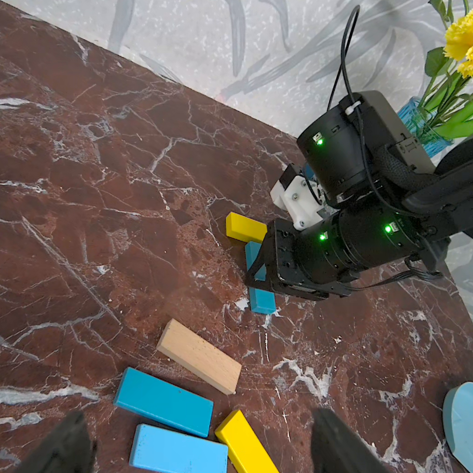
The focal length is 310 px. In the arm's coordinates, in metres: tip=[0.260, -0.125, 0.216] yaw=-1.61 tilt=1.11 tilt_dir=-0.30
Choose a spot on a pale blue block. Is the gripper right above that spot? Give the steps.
Pale blue block: pixel (169, 452)
Spot straight below the gripper: (81, 452)
Offset right in the picture ≈ 0.069 m
Offset up in the picture ≈ 0.000 m
Picture right, in the arm's axes = (cos(yaw), sin(yaw)) = (cos(-1.61), sin(-1.61)) = (-0.039, -0.999)
Picture up, in the arm's axes = (-sin(yaw), cos(yaw)) = (0.999, -0.039)
Move = offset right × picture right + offset up × picture up = 0.069 × (-0.039, -0.999) + 0.000 × (0.999, -0.039) = (-0.003, -0.069) m
Target = tip + move = (0.260, -0.125) + (-0.003, -0.069) = (0.257, -0.194) m
Length of the move = √((-0.003)² + (-0.069)²) = 0.069 m
Lined up (within 0.02 m)? 0.069 ≥ 0.02, so no
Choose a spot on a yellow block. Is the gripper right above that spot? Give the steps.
Yellow block: pixel (252, 462)
Spot straight below the gripper: (81, 452)
Offset right in the picture ≈ 0.155 m
Offset up in the picture ≈ -0.007 m
Picture right, in the arm's axes = (cos(yaw), sin(yaw)) = (cos(-1.61), sin(-1.61)) = (-0.039, -0.999)
Picture up, in the arm's axes = (-sin(yaw), cos(yaw)) = (0.999, -0.039)
Move = offset right × picture right + offset up × picture up = 0.155 × (-0.039, -0.999) + (-0.007) × (0.999, -0.039) = (-0.013, -0.155) m
Target = tip + move = (0.260, -0.125) + (-0.013, -0.155) = (0.247, -0.280) m
Length of the move = √((-0.013)² + (-0.155)²) = 0.156 m
Lined up (within 0.02 m)? 0.156 ≥ 0.02, so no
